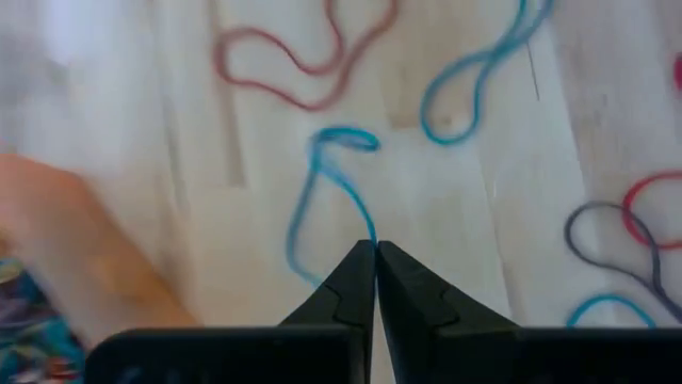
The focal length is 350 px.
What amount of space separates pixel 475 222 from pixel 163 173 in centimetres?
18.7

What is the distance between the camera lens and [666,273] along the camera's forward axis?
6.35 inches

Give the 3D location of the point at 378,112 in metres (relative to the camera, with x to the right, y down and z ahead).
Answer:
(0.019, -0.046, 0.191)

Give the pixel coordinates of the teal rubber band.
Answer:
(320, 181)

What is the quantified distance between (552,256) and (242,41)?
0.21 metres

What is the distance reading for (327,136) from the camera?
0.20 m

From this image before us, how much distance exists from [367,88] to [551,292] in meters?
0.14

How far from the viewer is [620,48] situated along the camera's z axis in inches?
6.63

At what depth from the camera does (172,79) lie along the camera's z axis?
217 mm

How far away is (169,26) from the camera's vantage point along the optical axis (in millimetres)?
218

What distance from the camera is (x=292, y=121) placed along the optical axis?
0.20 metres

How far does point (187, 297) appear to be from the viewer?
210mm

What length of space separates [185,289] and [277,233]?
0.227 feet

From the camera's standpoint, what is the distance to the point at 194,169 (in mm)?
212

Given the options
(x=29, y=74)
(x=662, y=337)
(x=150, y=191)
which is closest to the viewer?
(x=662, y=337)

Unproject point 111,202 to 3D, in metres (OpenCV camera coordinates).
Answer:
(-0.151, 0.005, 0.222)

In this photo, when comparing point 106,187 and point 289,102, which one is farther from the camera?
point 106,187

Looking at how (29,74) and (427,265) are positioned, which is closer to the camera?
(427,265)
